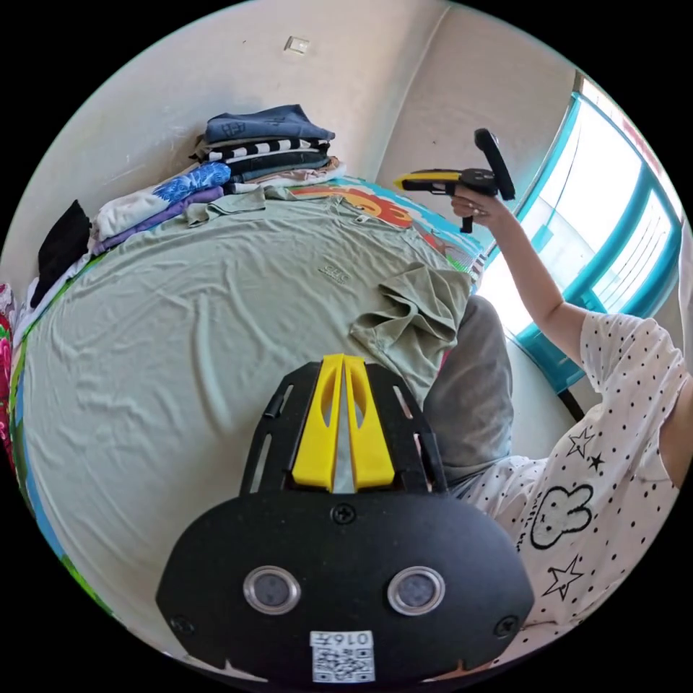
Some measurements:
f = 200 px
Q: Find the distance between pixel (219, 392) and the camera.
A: Estimated at 21.0cm.
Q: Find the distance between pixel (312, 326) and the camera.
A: Estimated at 28.5cm.
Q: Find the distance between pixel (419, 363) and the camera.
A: Estimated at 29.6cm.
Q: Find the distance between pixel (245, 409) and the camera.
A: Estimated at 20.9cm.
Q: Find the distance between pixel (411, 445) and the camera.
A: Estimated at 7.0cm.
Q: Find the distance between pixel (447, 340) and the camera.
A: Estimated at 31.5cm.
